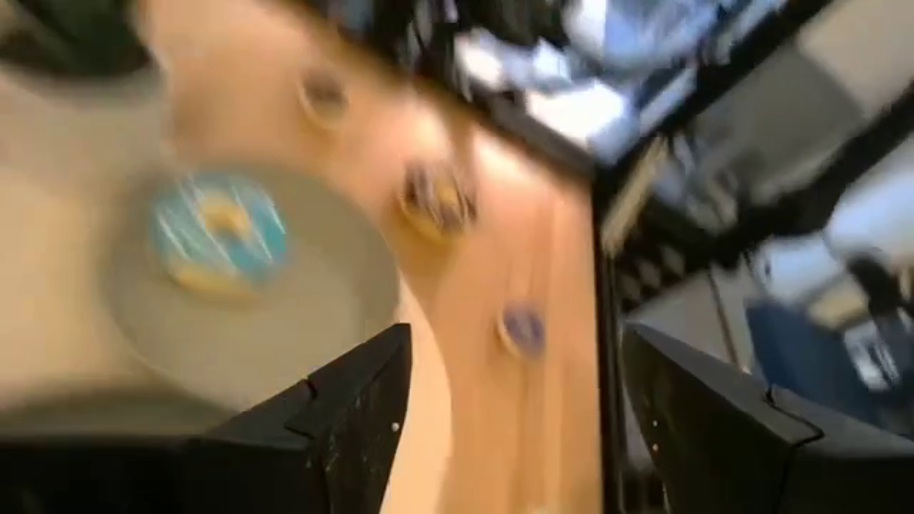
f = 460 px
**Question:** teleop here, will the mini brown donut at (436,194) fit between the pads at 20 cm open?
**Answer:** Yes.

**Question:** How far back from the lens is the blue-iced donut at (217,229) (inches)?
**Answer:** Looks like 12.3 in.

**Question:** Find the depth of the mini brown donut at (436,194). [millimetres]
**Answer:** Around 472 mm.

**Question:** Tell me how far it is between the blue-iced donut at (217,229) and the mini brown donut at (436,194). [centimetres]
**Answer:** ~21.8 cm

